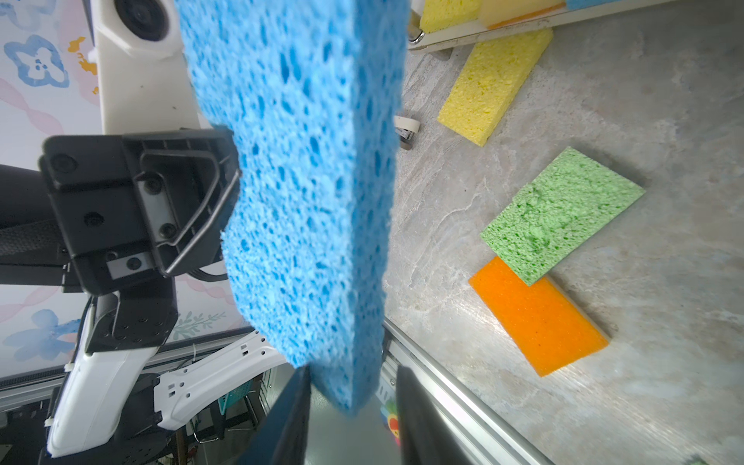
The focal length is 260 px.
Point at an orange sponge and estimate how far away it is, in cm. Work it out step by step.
Location: (551, 330)
Endpoints: (509, 333), (562, 293)
Apparent size = sqrt((562 - 509)^2 + (333 - 293)^2) = 66 px
True size: about 6.7 cm
Distance = focal length * true size / apparent size = 260 * 6.7 / 66 = 26.4 cm
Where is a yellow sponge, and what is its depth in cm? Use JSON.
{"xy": [502, 60], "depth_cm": 30.3}
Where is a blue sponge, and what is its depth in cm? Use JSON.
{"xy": [295, 68], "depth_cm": 5.5}
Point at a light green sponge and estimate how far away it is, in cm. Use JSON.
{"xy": [577, 194], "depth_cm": 24.6}
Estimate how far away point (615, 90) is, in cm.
24.3
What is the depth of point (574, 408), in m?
0.26
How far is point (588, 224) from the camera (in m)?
0.24
